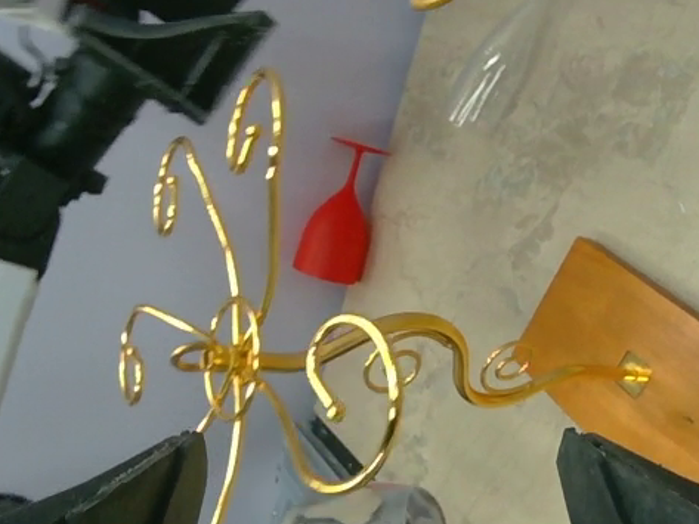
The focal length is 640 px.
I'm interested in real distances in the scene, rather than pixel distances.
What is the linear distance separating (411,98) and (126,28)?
0.426 metres

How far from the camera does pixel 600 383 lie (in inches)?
18.28

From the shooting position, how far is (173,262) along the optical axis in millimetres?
767

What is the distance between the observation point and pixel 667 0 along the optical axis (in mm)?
495

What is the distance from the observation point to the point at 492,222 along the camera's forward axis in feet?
2.045

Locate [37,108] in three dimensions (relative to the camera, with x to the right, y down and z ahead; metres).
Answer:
(-0.215, -0.105, 0.465)

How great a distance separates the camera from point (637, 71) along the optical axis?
1.665 ft

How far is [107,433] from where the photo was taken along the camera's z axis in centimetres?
78.6

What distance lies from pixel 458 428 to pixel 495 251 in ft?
0.583

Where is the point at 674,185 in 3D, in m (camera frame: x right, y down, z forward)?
(0.241, -0.057, 0.462)

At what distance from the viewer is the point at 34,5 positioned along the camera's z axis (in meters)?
0.429

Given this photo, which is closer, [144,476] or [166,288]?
[144,476]

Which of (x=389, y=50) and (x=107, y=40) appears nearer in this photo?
(x=107, y=40)

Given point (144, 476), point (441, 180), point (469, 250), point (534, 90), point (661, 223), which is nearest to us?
point (144, 476)

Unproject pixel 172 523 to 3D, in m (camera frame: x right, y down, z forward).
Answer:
(-0.034, 0.050, 0.121)

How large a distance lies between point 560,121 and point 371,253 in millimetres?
307

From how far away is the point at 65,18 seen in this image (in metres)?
0.428

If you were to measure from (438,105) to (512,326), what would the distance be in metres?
0.286

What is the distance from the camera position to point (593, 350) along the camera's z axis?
1.565 ft

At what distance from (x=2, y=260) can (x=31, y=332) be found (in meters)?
0.290

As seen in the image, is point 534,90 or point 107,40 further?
point 534,90

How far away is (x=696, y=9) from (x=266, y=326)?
0.582m

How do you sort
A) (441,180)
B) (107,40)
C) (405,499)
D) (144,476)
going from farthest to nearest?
1. (441,180)
2. (107,40)
3. (405,499)
4. (144,476)
